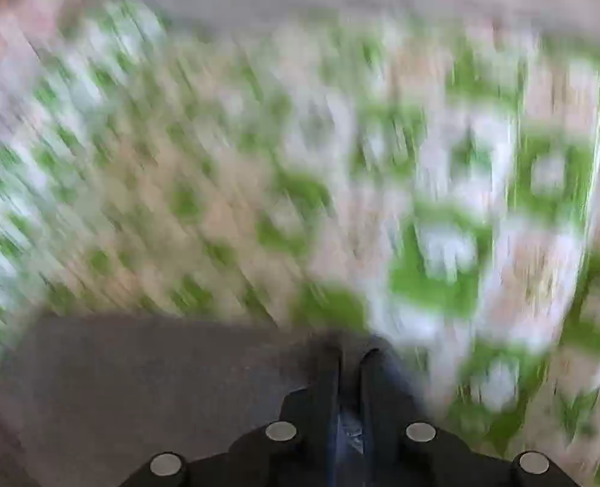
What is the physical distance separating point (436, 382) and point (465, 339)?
20 millimetres

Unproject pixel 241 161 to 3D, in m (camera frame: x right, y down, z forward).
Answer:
(-0.033, -0.046, 0.205)

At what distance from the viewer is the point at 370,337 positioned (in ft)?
0.470

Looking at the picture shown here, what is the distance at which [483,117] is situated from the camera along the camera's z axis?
14.5 cm

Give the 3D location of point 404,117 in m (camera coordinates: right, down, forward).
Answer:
(0.047, -0.060, 0.162)

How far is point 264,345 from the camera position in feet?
0.485

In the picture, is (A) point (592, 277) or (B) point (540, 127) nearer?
(A) point (592, 277)

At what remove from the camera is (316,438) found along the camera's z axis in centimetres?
7.6

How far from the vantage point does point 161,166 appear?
0.241m

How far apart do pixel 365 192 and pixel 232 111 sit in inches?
4.39

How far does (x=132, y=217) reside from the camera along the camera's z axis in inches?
9.47

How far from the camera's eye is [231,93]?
22.8 cm

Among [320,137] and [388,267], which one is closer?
[388,267]

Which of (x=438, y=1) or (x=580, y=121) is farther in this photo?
(x=438, y=1)

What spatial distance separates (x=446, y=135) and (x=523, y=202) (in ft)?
0.147

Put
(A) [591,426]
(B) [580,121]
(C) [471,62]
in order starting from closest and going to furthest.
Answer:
1. (A) [591,426]
2. (B) [580,121]
3. (C) [471,62]

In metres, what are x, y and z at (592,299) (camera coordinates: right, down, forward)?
(0.112, 0.021, 0.111)

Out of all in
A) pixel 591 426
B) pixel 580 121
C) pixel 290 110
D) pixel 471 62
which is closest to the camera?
pixel 591 426

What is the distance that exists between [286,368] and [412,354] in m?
0.050

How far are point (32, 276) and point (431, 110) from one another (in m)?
0.362

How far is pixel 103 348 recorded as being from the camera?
0.573 feet

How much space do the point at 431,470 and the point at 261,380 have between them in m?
0.086

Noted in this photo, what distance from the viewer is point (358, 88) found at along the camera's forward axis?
179 mm
